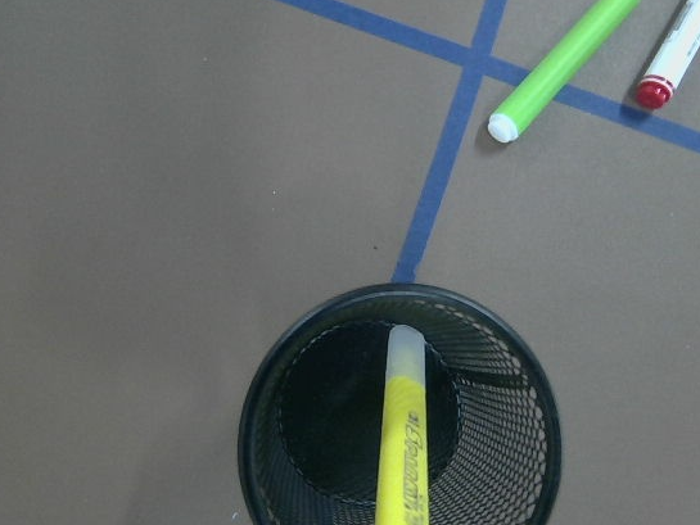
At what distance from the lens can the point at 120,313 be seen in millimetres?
255

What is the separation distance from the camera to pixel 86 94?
0.267 meters

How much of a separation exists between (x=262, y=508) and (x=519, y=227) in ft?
0.566

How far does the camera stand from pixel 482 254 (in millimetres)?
270

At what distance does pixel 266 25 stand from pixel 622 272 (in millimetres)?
199

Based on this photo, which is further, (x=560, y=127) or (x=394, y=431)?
(x=560, y=127)

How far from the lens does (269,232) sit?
264 mm

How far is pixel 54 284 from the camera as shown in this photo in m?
0.255

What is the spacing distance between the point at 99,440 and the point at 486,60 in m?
0.242

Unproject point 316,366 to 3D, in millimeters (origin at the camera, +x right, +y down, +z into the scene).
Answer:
(-14, 45, 256)

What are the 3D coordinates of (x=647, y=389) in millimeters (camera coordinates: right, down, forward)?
(134, 57, 266)

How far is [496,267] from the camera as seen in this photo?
0.269 m

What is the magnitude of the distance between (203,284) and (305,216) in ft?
0.175

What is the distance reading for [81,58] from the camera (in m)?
0.269

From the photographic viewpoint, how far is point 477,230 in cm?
27.1

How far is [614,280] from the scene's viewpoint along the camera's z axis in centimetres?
27.2

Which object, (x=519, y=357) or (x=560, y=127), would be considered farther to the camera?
(x=560, y=127)

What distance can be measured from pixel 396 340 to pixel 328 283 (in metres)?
0.047

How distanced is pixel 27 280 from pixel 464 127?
0.204m

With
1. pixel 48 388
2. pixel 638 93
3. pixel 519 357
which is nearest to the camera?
pixel 519 357

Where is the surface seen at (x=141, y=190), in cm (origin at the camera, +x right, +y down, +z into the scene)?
(-9.1, -3.1, 26.3)

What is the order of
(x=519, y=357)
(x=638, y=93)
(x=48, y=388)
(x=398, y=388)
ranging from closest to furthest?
(x=519, y=357), (x=398, y=388), (x=48, y=388), (x=638, y=93)

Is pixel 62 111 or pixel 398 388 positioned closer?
pixel 398 388
